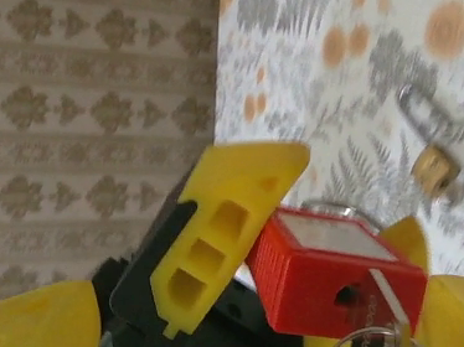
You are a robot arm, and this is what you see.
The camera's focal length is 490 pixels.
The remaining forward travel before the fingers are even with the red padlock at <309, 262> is 21 millimeters.
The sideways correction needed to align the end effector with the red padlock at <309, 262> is 12 millimeters right.
